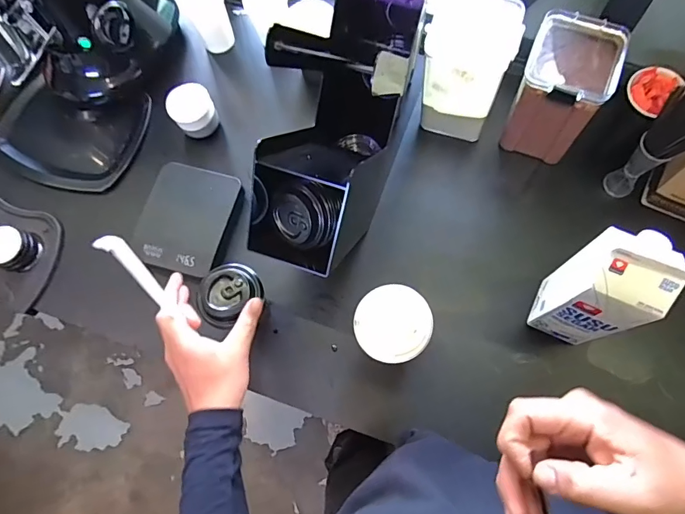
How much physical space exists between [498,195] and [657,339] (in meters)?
0.31

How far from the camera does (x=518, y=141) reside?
634mm

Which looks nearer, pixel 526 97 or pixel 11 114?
pixel 526 97

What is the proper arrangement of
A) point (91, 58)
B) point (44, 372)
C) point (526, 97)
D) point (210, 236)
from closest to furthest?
point (526, 97) < point (210, 236) < point (91, 58) < point (44, 372)

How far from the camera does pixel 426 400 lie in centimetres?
58.4

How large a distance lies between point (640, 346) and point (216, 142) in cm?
70.8

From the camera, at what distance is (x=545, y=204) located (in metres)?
0.66

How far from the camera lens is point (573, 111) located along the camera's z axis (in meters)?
0.54

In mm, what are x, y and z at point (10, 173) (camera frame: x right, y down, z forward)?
(-525, -129, 740)

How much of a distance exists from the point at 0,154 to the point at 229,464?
0.67 m

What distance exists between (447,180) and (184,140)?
43.3 cm

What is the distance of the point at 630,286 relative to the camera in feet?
1.25

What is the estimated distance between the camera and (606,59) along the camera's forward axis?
20.31 inches

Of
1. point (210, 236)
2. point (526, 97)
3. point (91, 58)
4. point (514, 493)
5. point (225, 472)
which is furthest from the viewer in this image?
point (91, 58)

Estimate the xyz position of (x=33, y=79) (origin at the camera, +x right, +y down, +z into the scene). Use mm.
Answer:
(-514, -293, 787)

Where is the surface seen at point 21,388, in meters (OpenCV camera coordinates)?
(-1.160, 0.485, 1.627)

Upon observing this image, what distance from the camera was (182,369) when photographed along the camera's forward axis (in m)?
0.45

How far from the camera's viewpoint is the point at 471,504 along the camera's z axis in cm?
34.2

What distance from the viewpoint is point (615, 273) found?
384 millimetres

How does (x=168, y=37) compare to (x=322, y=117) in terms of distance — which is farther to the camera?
(x=168, y=37)

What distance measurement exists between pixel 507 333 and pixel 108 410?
1.51 m

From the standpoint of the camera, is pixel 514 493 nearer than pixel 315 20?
Yes

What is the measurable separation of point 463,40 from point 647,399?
548 mm
